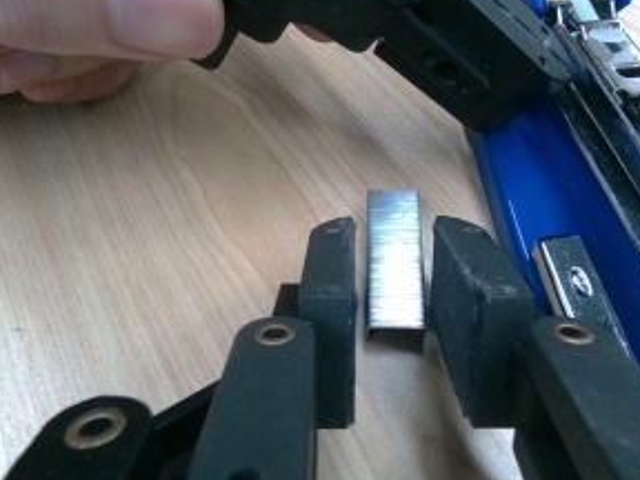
(1) What distance separates pixel x=290, y=165 from the camera? A rough figure will do.
Solution: 135mm
(2) The staple strip is how far from the camera? A rough figure will do.
Solution: 96mm
